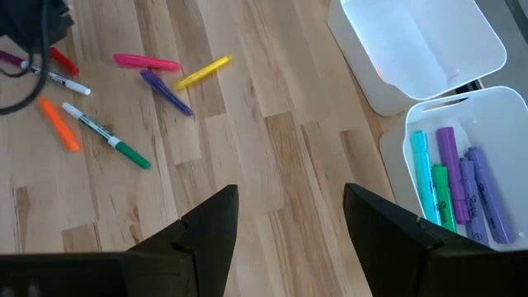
(1) The yellow marker @ (191, 78) stays where it is. Does the orange marker @ (61, 127) need to move up or down in the image to get there?
A. down
B. up
Solution: B.
(2) which way must the green marker @ (114, 141) travel sideways to end up centred in the photo?
A. right
B. left
Solution: A.
(3) Horizontally in the photo, is the path from the blue marker @ (418, 137) to the yellow marker @ (191, 78) to the right or to the left?
A. right
B. left
Solution: B.
(4) Suppose the gripper extends 16 cm forward. Do the fingertips end up short of the point level with the orange marker @ (61, 127)?
A. Yes
B. No
Solution: A.
